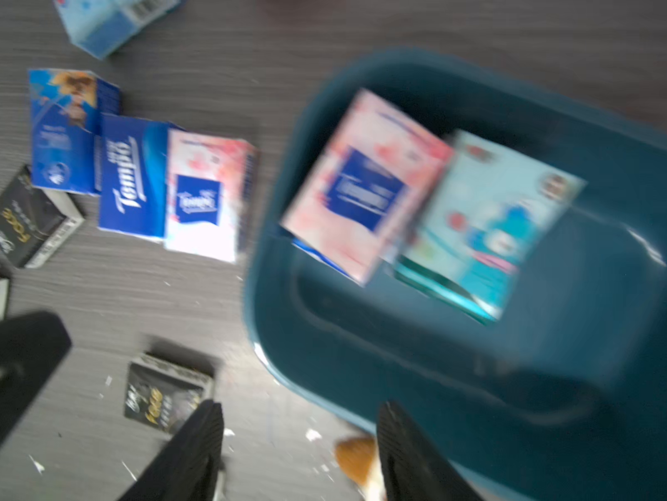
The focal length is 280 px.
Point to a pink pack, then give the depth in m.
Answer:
(364,182), 0.134 m

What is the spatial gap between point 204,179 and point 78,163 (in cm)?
9.3

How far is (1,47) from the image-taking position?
7.87 inches

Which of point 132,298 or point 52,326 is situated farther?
point 132,298

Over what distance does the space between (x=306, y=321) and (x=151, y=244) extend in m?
0.137

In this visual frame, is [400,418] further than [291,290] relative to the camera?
No

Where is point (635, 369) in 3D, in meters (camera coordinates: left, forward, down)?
(-0.188, 0.194, 0.069)

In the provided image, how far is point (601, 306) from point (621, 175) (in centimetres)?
8.1

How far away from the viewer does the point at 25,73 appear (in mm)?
201

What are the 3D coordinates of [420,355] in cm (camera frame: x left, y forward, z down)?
(-6.0, 20.4, 6.9)

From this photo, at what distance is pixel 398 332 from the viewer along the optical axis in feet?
0.670

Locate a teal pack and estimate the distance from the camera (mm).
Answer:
(491, 225), 134 mm

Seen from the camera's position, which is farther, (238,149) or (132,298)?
(132,298)

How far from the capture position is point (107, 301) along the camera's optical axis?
0.223 m

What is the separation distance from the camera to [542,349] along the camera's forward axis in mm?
198

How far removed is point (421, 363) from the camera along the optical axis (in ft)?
0.668

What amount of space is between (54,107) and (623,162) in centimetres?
32.7

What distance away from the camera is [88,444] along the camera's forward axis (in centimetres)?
24.5

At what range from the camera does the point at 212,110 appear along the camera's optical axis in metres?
0.196
